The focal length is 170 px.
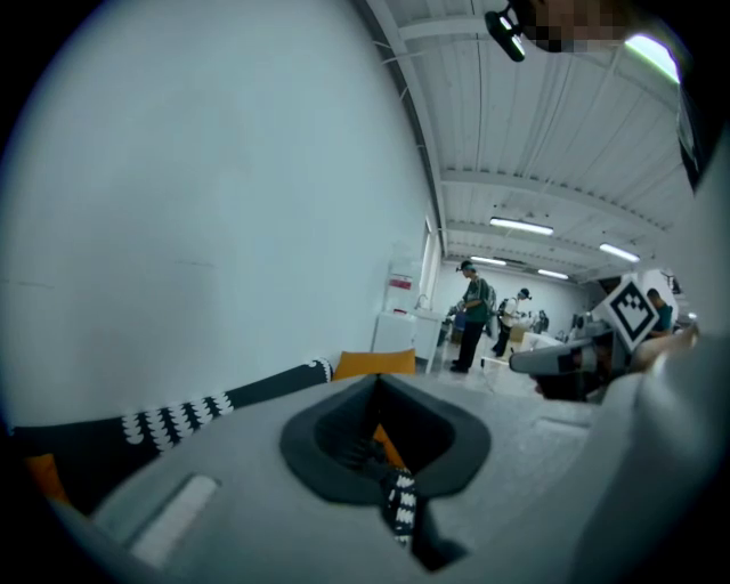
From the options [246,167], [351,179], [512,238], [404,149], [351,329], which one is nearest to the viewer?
[246,167]

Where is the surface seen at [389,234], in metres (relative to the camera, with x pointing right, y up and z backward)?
(0.167, 0.499, -1.477)

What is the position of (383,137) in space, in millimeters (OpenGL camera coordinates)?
(103, 1205, -1086)

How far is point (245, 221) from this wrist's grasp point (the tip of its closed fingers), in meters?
0.559

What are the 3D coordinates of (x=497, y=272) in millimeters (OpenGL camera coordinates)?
(4266, 623, -5001)

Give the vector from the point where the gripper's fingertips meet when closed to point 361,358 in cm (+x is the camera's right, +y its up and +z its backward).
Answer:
(-6.1, -32.2, -79.6)

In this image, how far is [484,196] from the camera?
2.827 m

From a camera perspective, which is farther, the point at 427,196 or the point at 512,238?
the point at 512,238

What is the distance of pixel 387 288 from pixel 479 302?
2.008 metres

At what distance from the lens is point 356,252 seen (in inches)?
40.82

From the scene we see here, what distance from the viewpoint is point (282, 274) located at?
0.588 meters

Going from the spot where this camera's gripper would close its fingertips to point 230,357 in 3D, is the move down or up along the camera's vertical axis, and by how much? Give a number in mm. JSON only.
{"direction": "down", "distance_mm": 159}

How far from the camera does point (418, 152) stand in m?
2.015

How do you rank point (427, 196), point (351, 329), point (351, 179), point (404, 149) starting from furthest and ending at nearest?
point (427, 196) → point (404, 149) → point (351, 329) → point (351, 179)

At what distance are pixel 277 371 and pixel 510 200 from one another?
4.279 meters

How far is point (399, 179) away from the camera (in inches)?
59.55

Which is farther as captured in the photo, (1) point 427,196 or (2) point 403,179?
(1) point 427,196

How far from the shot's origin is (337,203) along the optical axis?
0.790 metres

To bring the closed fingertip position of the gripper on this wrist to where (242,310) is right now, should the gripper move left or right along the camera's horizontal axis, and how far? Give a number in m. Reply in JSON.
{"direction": "left", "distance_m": 0.409}

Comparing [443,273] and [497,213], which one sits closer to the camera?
[497,213]

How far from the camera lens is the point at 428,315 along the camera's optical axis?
253.6 cm

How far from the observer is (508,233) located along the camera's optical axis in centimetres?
360.9

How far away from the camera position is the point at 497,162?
6.170 feet

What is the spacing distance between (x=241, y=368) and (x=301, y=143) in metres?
0.854

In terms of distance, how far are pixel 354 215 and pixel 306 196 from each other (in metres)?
0.373

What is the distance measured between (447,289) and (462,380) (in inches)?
128.46

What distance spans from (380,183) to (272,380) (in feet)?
4.517
